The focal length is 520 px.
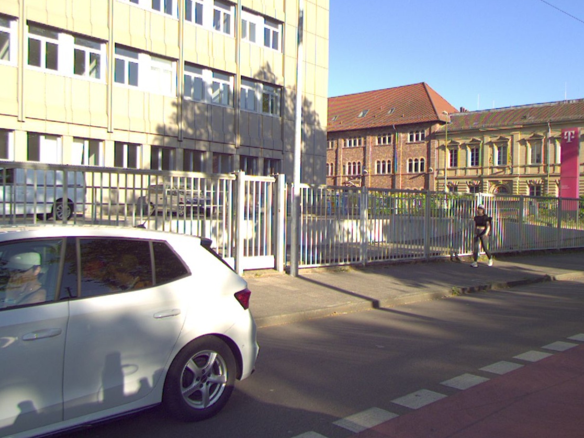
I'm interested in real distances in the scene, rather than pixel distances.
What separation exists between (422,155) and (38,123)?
46.5 m

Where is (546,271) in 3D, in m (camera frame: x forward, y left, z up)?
(13.24, -6.36, -1.25)

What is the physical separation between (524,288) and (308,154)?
3061 centimetres

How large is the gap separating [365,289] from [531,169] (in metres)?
50.3

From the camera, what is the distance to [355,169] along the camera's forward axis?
70950mm

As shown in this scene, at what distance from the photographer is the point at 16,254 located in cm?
335

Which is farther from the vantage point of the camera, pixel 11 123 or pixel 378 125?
pixel 378 125

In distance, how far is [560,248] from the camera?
61.8 feet

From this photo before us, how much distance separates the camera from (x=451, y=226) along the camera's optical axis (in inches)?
892

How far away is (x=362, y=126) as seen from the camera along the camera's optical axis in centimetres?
6792

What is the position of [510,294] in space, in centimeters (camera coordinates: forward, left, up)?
(1008, -416, -139)

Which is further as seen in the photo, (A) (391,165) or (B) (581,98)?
(A) (391,165)

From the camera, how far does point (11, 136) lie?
976 inches

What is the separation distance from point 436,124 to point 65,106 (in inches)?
1776

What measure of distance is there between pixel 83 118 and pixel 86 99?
1077 millimetres

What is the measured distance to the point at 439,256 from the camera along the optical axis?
14.5 meters

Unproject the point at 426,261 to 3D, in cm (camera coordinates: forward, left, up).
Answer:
(1394, -357, -110)

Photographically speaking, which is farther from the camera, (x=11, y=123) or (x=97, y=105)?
(x=97, y=105)

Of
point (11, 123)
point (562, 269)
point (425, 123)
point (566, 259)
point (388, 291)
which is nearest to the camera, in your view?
point (388, 291)

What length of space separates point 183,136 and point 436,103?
39794mm

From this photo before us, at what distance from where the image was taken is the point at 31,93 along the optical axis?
25220mm

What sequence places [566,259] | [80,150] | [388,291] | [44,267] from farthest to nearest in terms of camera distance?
[80,150] > [566,259] > [388,291] > [44,267]

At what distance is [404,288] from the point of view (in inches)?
391
